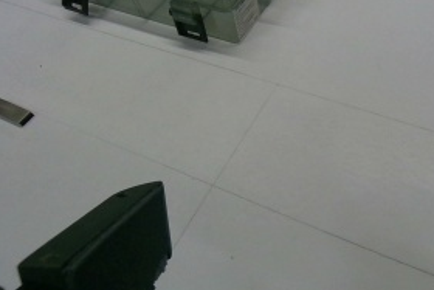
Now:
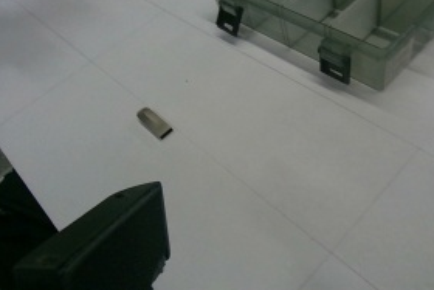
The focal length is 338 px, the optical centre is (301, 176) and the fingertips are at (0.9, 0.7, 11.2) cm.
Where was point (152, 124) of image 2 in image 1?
[8, 113]
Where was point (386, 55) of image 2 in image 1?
[232, 5]
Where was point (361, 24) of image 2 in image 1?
out of view
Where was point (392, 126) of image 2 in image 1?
[253, 71]
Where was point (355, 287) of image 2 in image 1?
[239, 207]
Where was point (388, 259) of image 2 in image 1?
[264, 178]
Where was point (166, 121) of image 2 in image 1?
[24, 107]
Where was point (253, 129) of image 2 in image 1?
[121, 98]
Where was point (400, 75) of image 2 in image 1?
[253, 27]
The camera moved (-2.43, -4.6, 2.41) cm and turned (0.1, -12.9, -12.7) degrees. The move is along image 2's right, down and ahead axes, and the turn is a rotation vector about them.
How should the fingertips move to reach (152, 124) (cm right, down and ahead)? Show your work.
Match in image 1: (8, 113)
Lens distortion: small
With the camera's turn undone = (8, 113) rotated by (-0.1, 12.9, 12.7) degrees = (138, 76)
Shift in y = 76 - 124 = -48 px
Pixels from centre = 76 - 176 = -100 px
Depth = (focal length * move down - pixels from centre * move ahead) / shift = (338 * (-4.6) - (-100) * 2.41) / (-48) = (-1554.8 - (-241)) / (-48) = -1313.8 / (-48) = 27.4 cm
Right of the camera = (x - centre x) * depth / focal length = (152 - 301) * 27.4 / 338 = -12.1 cm
Down from the camera = (y - centre y) * depth / focal length = (124 - 176) * 27.4 / 338 = -4.2 cm
From the fingertips = (right, down, depth) - fingertips = (-12.1, -4.2, 27.4) - (0.9, 0.7, 11.2) = (-13.0, -4.9, 16.2) cm
Would closing now pinch that exact spot? no
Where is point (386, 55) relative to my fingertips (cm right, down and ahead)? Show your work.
Match in image 1: (232, 5)
Lens distortion: small
With the camera's turn undone = (232, 5) rotated by (-0.1, 12.9, 12.7) degrees = (347, 5)
Shift in y = 5 - 55 = -50 px
Pixels from centre = 5 - 176 = -171 px
Depth = (focal length * move down - pixels from centre * move ahead) / shift = (338 * (-4.6) - (-171) * 2.41) / (-50) = (-1554.8 - (-412.11)) / (-50) = -1142.69 / (-50) = 22.9 cm
Right of the camera = (x - centre x) * depth / focal length = (386 - 301) * 22.9 / 338 = 5.8 cm
Down from the camera = (y - centre y) * depth / focal length = (55 - 176) * 22.9 / 338 = -8.2 cm
From the fingertips = (right, down, depth) - fingertips = (5.8, -8.2, 22.9) - (0.9, 0.7, 11.2) = (4.9, -8.9, 11.7) cm
Would closing now pinch that exact spot? no
